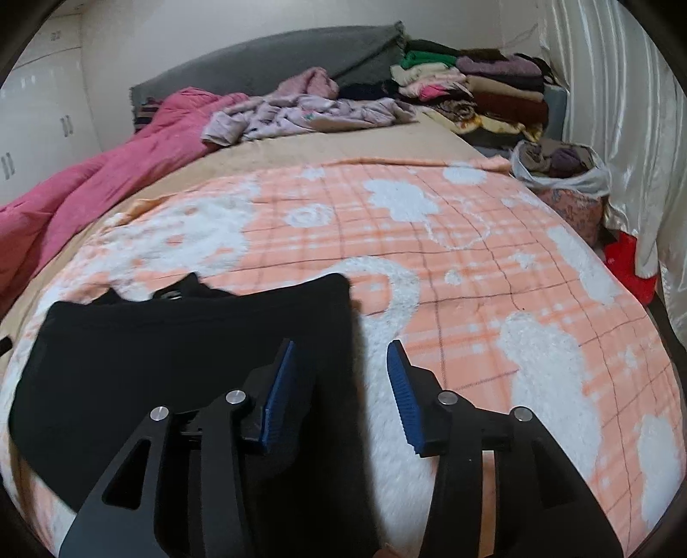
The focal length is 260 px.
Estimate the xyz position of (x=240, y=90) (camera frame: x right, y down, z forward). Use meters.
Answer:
(-0.700, -1.321, 1.358)

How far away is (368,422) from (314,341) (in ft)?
0.206

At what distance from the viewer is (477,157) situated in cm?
50.3

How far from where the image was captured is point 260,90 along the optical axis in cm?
137.6

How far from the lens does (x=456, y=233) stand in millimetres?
277

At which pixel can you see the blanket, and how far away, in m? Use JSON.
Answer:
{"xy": [493, 266], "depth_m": 0.232}

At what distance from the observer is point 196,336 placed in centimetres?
17.5

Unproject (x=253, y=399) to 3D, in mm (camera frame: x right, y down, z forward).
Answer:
(-29, 38, 77)

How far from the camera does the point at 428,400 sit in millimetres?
76

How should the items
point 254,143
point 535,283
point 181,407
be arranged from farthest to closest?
point 254,143, point 535,283, point 181,407

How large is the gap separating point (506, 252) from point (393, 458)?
23.6cm

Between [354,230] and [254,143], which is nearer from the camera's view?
[354,230]

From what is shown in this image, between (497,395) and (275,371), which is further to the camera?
(497,395)

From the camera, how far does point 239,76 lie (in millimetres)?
1305

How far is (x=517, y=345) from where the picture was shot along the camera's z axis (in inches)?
6.53

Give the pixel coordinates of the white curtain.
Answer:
(622, 107)

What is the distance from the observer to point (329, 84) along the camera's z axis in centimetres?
124.1

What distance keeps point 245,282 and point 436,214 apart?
0.237 meters

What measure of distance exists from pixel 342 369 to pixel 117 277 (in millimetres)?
328
